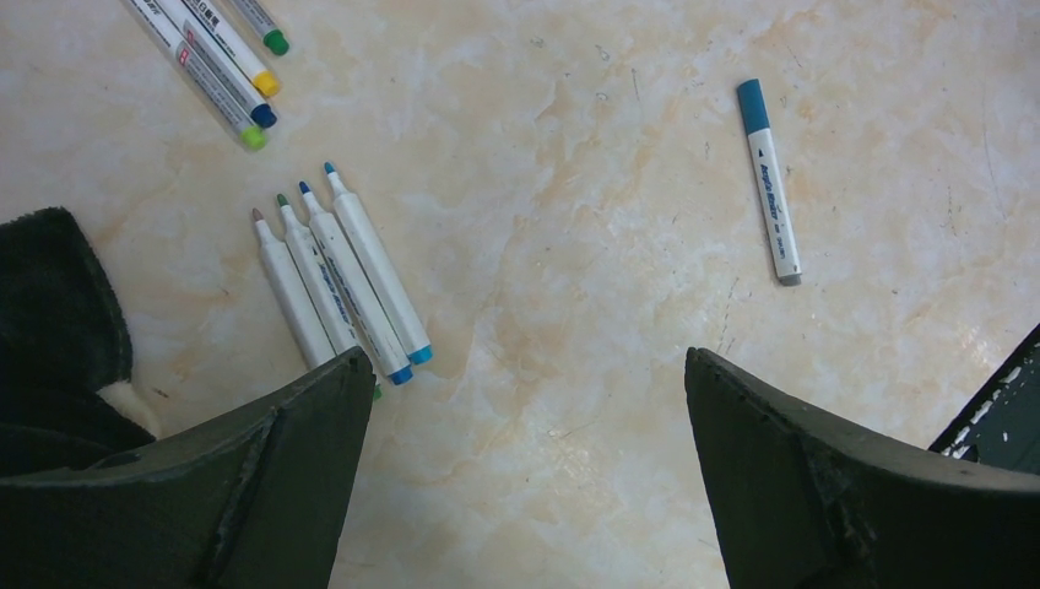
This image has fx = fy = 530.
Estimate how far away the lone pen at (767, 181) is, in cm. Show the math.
Actual size ≈ 12.2 cm
Edges: (747, 81), (790, 287)
Apparent size = √((790 - 747)² + (287 - 81)²) = 210 px
Depth = focal length · actual size / apparent size = 530 · 12.2 / 210 = 30.8 cm
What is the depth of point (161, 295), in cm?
25.4
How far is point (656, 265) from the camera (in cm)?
29.9
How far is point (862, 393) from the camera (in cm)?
31.7
